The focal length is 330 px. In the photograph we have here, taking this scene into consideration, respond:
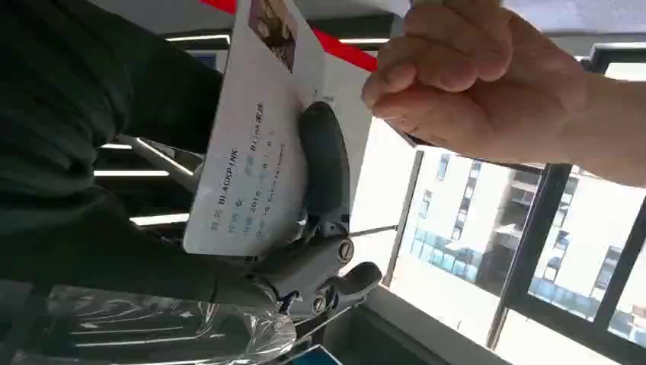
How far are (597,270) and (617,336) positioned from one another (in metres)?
0.51

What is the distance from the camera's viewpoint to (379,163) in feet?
10.81

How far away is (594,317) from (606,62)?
2.06 metres

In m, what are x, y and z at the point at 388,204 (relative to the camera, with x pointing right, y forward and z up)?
(0.697, 3.569, -0.218)

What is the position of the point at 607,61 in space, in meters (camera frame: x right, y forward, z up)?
(2.246, 2.583, 0.981)

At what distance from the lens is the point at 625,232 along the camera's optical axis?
8.434ft

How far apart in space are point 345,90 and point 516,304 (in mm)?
2591

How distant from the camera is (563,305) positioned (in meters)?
2.81

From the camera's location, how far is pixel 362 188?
10.395 ft

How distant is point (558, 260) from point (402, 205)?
5.050 feet

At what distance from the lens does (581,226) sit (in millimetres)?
2756

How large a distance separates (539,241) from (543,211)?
0.28 meters

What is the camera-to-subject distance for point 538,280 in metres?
2.95

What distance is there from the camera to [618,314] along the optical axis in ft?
8.45

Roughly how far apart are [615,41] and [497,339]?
2.70 metres

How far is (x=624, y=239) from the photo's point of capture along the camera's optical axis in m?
2.57

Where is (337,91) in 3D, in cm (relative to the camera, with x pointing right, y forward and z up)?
(13.4, 328.5, 93.1)

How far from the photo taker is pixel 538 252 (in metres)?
2.95
